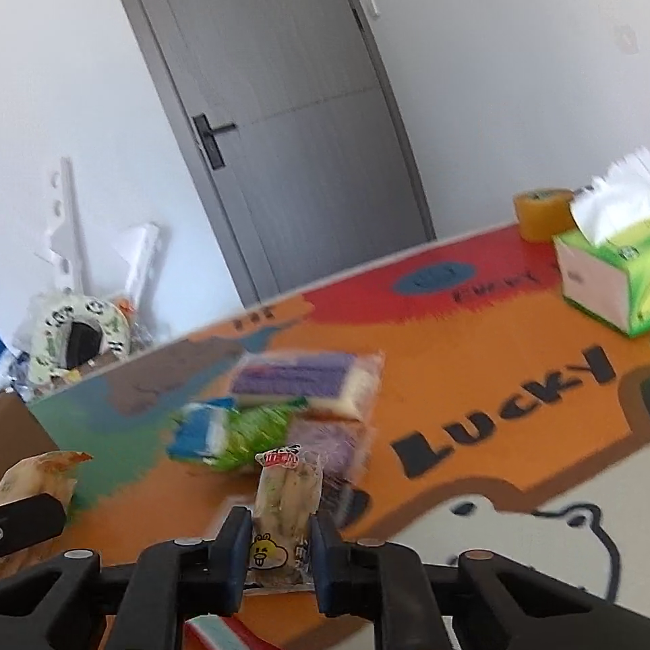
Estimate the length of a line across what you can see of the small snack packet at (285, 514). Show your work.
True span ≈ 4.1 cm
Opposite edges: (280, 588), (291, 446)
Span in the image = √((291 - 280)² + (588 - 446)²) = 142 px
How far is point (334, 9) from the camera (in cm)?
153.1
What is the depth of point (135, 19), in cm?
146.5
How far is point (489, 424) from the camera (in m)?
0.291
